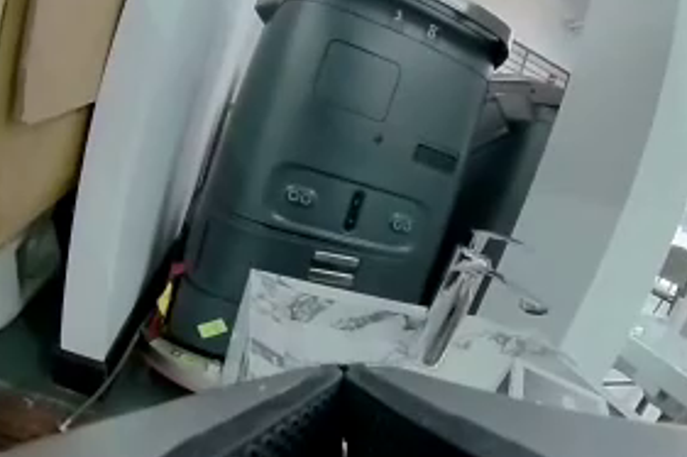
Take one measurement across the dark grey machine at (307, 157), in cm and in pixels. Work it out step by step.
Physical size ≈ 51.7 cm
Edges: (226, 130), (450, 206)
Size in the image = √((450 − 226)² + (206 − 130)²) = 237 px
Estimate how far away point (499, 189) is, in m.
1.037
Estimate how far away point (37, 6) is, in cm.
31.9
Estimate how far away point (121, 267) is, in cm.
65.1
